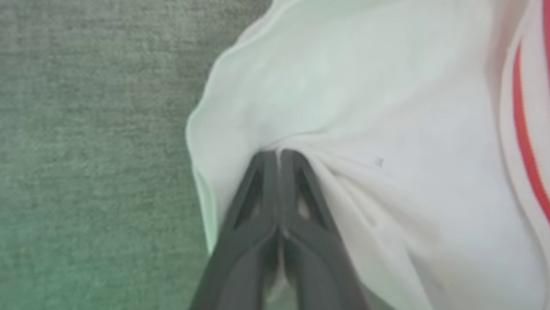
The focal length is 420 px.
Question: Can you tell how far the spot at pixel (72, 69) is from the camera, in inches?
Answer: 3.8 inches

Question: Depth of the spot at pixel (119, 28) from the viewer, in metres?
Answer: 0.097 metres

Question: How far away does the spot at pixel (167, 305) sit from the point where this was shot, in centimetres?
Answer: 11.2 centimetres

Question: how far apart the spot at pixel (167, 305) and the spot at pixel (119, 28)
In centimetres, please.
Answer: 6.9 centimetres

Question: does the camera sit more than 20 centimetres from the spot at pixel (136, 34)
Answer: No

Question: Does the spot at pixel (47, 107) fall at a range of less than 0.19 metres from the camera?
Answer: Yes

